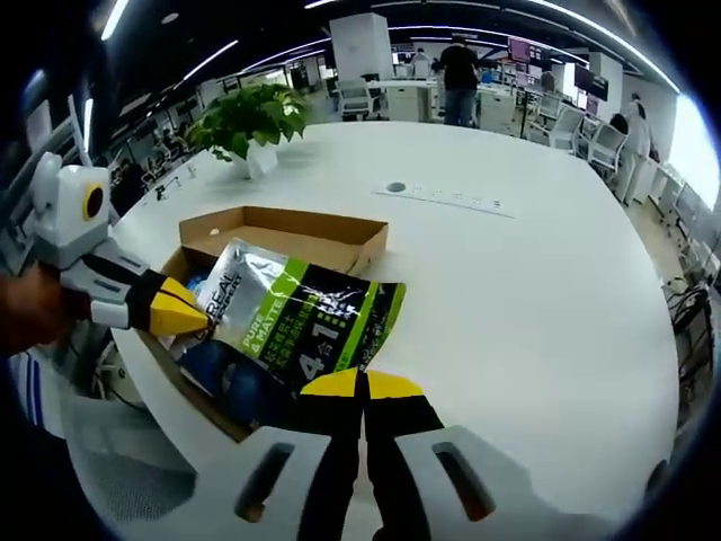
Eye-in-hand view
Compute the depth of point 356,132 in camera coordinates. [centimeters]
81.9 cm

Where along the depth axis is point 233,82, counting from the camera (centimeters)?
417.4 cm

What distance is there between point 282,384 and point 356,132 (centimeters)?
91.2 cm

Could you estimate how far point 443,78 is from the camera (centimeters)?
187.0 cm

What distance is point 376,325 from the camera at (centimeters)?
13.5 cm

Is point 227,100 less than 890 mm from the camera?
yep

